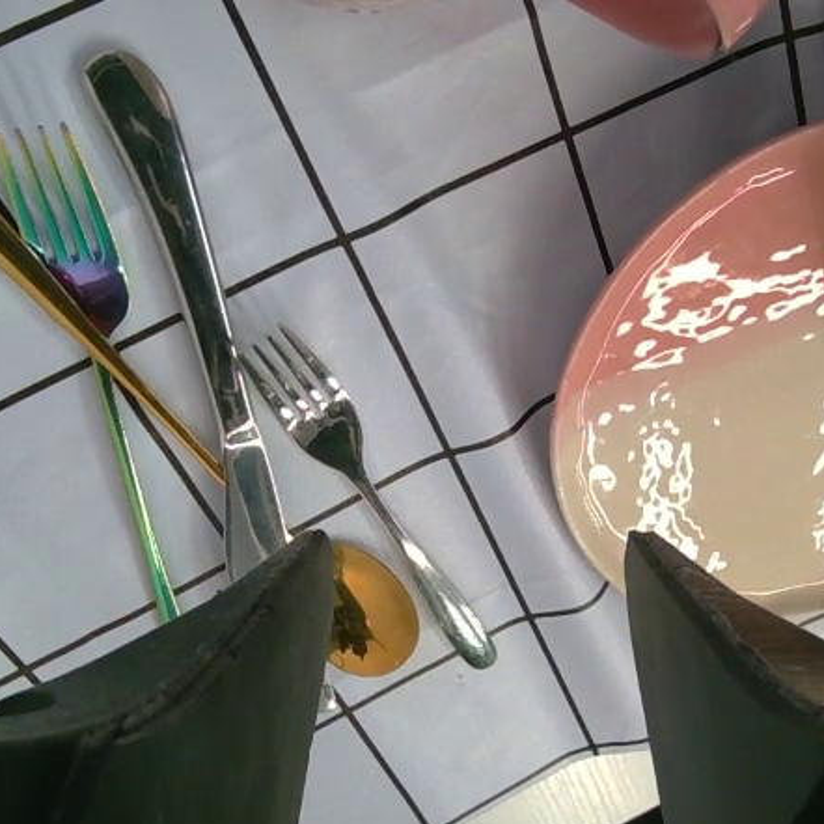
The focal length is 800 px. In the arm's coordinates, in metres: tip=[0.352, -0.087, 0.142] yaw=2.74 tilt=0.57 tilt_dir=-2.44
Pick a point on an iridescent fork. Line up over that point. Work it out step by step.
Iridescent fork: pixel (84, 260)
Spot straight below the gripper: (370, 363)
Gap right in the image: about -0.081 m
Gap up in the image: about 0.038 m
Image right, in the arm's axes = (cos(yaw), sin(yaw)) = (cos(2.74), sin(2.74)) = (-0.920, 0.391)
Image up, in the arm's axes = (-sin(yaw), cos(yaw)) = (-0.391, -0.920)
Move = gap right * image right + gap up * image up = -0.081 * (-0.920, 0.391) + 0.038 * (-0.391, -0.920) = (0.060, -0.067) m
Target = tip + move = (0.352, -0.087) + (0.060, -0.067) = (0.412, -0.154) m
Length of the move = sqrt(0.060^2 + (-0.067)^2) = 0.090 m
Lined up to begin with (within 0.02 m)? 0.090 >= 0.02, so no
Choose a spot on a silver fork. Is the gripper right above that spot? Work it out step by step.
Silver fork: pixel (315, 411)
Spot straight below the gripper: (370, 363)
Gap right in the image: about -0.019 m
Gap up in the image: about -0.015 m
Image right, in the arm's axes = (cos(yaw), sin(yaw)) = (cos(2.74), sin(2.74)) = (-0.920, 0.391)
Image up, in the arm's axes = (-sin(yaw), cos(yaw)) = (-0.391, -0.920)
Move = gap right * image right + gap up * image up = -0.019 * (-0.920, 0.391) + (-0.015) * (-0.391, -0.920) = (0.023, 0.006) m
Target = tip + move = (0.352, -0.087) + (0.023, 0.006) = (0.375, -0.081) m
Length of the move = sqrt(0.023^2 + 0.006^2) = 0.024 m
Lined up (within 0.02 m)? 0.024 >= 0.02, so no
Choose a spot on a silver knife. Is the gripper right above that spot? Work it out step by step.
Silver knife: pixel (129, 92)
Spot straight below the gripper: (370, 363)
Gap right in the image: about -0.062 m
Gap up in the image: about 0.083 m
Image right, in the arm's axes = (cos(yaw), sin(yaw)) = (cos(2.74), sin(2.74)) = (-0.920, 0.391)
Image up, in the arm's axes = (-sin(yaw), cos(yaw)) = (-0.391, -0.920)
Move = gap right * image right + gap up * image up = -0.062 * (-0.920, 0.391) + 0.083 * (-0.391, -0.920) = (0.025, -0.101) m
Target = tip + move = (0.352, -0.087) + (0.025, -0.101) = (0.377, -0.188) m
Length of the move = sqrt(0.025^2 + (-0.101)^2) = 0.104 m
Lined up (within 0.02 m)? 0.104 >= 0.02, so no
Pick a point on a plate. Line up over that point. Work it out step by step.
Plate: pixel (815, 474)
Spot straight below the gripper: (370, 363)
Gap right in the image: about 0.190 m
Gap up in the image: about -0.065 m
Image right, in the arm's axes = (cos(yaw), sin(yaw)) = (cos(2.74), sin(2.74)) = (-0.920, 0.391)
Image up, in the arm's axes = (-sin(yaw), cos(yaw)) = (-0.391, -0.920)
Move = gap right * image right + gap up * image up = 0.190 * (-0.920, 0.391) + (-0.065) * (-0.391, -0.920) = (-0.149, 0.134) m
Target = tip + move = (0.352, -0.087) + (-0.149, 0.134) = (0.203, 0.047) m
Length of the move = sqrt((-0.149)^2 + 0.134^2) = 0.200 m
Lined up to begin with (within 0.02 m)? 0.200 >= 0.02, so no
